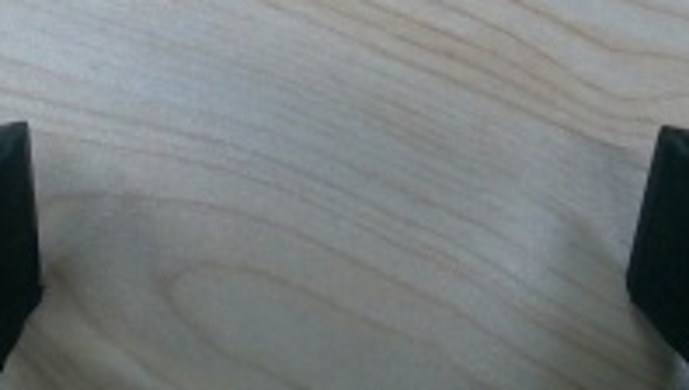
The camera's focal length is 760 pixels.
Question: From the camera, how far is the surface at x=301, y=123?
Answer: 11.4cm

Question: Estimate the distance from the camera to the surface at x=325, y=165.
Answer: 11.1cm

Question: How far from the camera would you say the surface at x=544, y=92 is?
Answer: 12.0cm

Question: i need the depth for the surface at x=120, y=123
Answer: 11.1cm

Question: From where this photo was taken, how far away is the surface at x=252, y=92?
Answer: 11.5cm

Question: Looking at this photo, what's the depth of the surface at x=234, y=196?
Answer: 10.8cm

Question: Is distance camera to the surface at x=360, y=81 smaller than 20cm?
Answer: Yes

